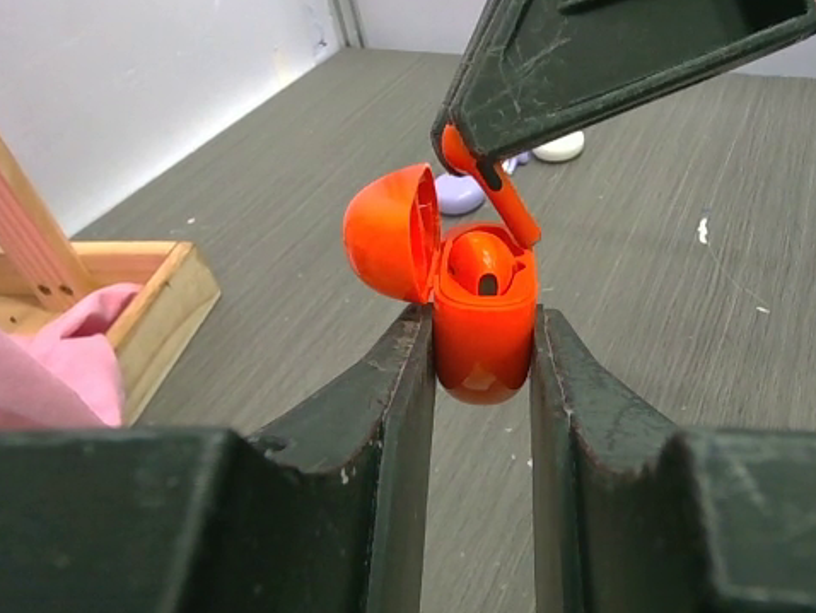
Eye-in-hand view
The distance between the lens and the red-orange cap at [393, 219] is 12.5 centimetres.
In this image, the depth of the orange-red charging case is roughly 12.7 centimetres.
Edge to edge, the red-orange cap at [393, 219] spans 1.9 centimetres.
